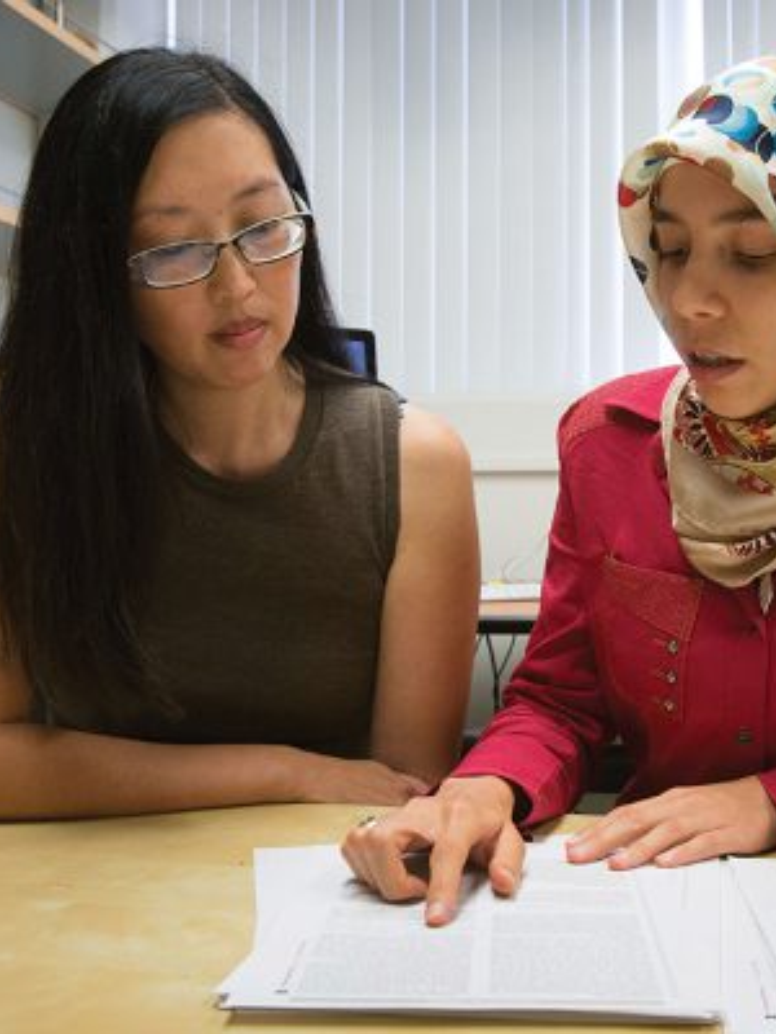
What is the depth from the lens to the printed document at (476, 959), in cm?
67.1
